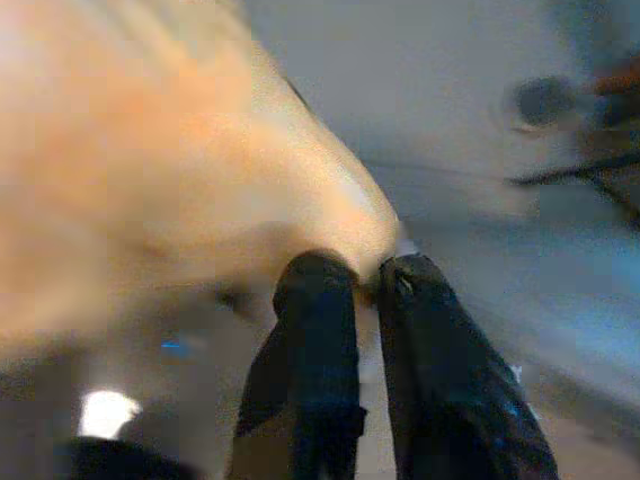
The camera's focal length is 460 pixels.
Give the depth of point (374, 281) relative to the camera. -> The depth is 9.6 cm.
Can you tell how far point (282, 295) is from the camera? -> 8.3 cm or so.
Verify: point (166, 231) has smaller depth from the camera than point (326, 319). Write 1 for yes and 0 for no. -> 0
Can you tell how far point (177, 222) is from the camera? -> I'd estimate 10.2 cm.
How far are point (207, 143) and point (177, 222) from each other? -> I get 1.9 cm.
Find out if point (207, 143) is farther than 14 cm from the camera
Write 1 for yes and 0 for no. -> 0
Depth of point (529, 188) from the viewer? -> 95.8 cm or so.
